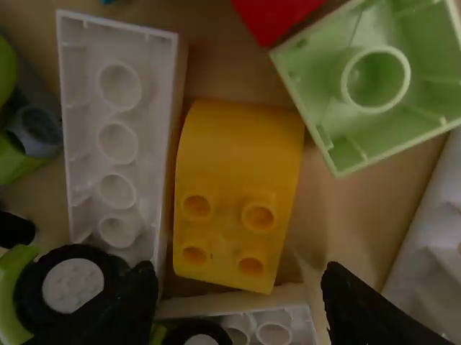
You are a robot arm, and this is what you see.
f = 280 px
- the white hollow block seen at x=118, y=136 left-right offset from the jaws: Left: 3 centimetres.
- the light green hollow block seen at x=372, y=78 distance (gripper tips): 7 centimetres.
- the white hollow block seen at x=118, y=136 up/down offset (gripper frame): Up: 5 centimetres.
- depth at the white hollow block seen at x=118, y=136: 8 centimetres.
- tool-frame planar gripper move to the yellow curved block seen at x=233, y=166: Left: 0 centimetres, up: 4 centimetres.
- lateral correction for the black wheel seen at x=69, y=284: Left.
